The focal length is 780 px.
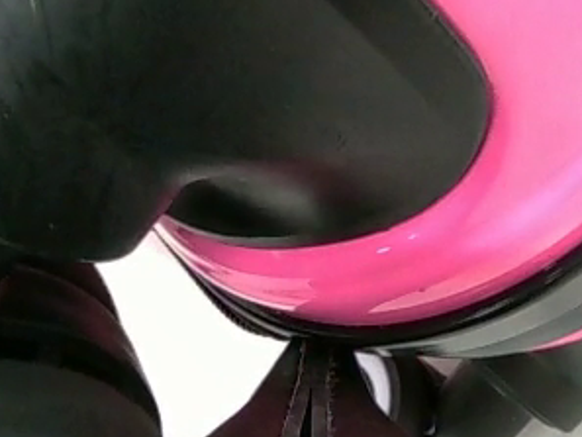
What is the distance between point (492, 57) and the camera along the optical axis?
0.289ft

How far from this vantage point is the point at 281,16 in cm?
8.0

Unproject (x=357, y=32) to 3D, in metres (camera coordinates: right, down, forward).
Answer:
(0.007, -0.020, 0.083)

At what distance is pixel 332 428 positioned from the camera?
9.6 cm

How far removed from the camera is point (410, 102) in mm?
88

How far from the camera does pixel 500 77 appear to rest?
9.0 centimetres

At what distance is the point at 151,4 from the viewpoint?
0.077m

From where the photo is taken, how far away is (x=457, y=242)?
4.06 inches

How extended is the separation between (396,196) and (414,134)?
0.010m

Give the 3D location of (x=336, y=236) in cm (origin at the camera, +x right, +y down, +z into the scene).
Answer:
(0.6, 0.2, 10.5)

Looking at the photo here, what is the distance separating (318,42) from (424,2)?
0.012 m

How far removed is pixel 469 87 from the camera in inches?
3.48

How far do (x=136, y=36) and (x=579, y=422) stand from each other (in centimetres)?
18.5

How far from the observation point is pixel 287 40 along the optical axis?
0.268 ft

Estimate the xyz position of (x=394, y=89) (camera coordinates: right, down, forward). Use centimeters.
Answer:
(1.2, -1.4, 8.7)

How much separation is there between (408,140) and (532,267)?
29 millimetres
